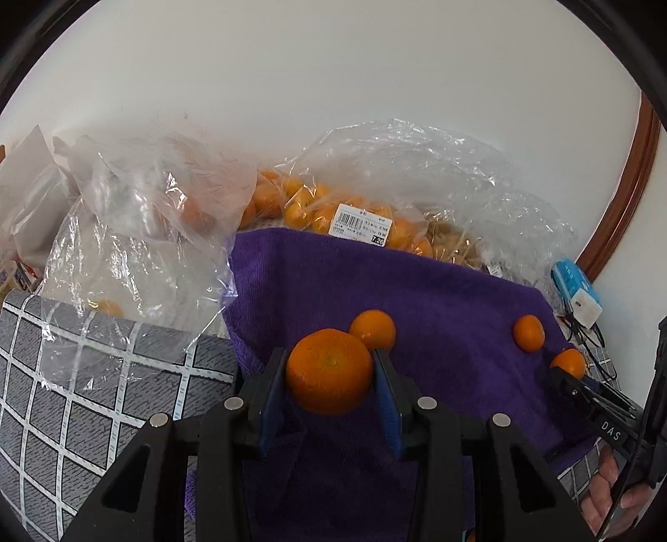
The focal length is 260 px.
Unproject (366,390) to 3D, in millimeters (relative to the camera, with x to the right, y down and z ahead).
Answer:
(15, 42, 100)

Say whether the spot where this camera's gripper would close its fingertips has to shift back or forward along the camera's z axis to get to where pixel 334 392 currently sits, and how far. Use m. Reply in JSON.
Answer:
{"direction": "back", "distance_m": 0.038}

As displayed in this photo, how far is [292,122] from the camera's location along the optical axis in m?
0.266

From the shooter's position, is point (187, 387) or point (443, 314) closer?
point (187, 387)

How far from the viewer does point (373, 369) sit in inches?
4.11

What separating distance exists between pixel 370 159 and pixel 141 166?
23.4cm

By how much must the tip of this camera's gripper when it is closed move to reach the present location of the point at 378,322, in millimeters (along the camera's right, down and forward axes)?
(31, -14, 28)

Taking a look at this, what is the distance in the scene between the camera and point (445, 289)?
226 millimetres

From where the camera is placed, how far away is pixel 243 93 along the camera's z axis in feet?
0.765

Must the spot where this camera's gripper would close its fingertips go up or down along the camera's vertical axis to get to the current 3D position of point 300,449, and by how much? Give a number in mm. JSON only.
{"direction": "down", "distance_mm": 50}

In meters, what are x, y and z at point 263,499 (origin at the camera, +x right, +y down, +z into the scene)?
(-0.029, 0.094, 0.083)

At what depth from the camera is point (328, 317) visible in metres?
0.183

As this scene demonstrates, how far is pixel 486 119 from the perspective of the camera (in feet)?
0.822

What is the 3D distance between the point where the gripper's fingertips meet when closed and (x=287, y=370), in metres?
0.035

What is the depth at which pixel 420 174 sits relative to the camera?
27.6cm

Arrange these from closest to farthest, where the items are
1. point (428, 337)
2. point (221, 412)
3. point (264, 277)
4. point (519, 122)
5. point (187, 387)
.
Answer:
point (221, 412) < point (187, 387) < point (264, 277) < point (428, 337) < point (519, 122)

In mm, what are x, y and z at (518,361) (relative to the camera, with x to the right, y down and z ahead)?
(190, 73, 199)

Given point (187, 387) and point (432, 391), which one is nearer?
point (187, 387)

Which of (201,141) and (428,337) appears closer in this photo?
(428,337)

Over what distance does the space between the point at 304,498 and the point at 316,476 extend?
0.047 ft

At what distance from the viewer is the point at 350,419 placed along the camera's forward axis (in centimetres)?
13.5

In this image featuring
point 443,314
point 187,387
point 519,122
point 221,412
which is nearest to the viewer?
point 221,412

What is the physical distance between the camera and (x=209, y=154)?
0.700ft

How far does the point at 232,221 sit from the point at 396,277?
0.141m

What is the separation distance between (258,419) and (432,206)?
0.304 m

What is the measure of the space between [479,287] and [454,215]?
10.8 cm

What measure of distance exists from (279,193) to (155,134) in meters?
0.223
